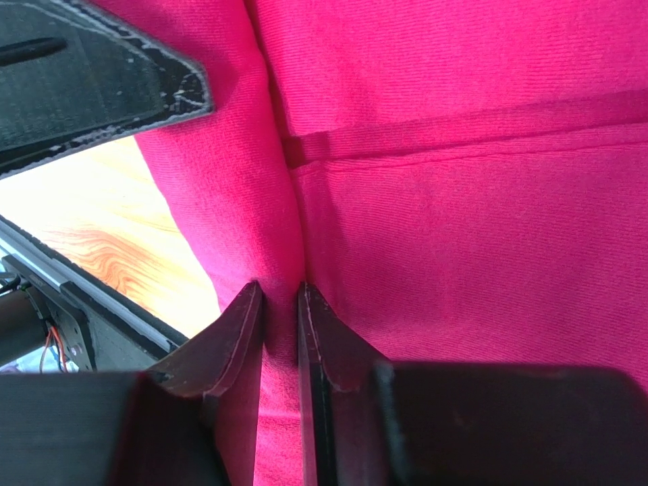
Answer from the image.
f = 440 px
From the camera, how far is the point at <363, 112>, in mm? about 114 mm
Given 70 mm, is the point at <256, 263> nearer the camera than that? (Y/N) N
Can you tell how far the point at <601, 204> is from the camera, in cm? about 9.1 cm
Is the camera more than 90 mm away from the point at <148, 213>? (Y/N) Y
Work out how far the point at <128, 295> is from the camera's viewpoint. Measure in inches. about 11.1 in
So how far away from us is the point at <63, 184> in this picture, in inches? about 11.3 in
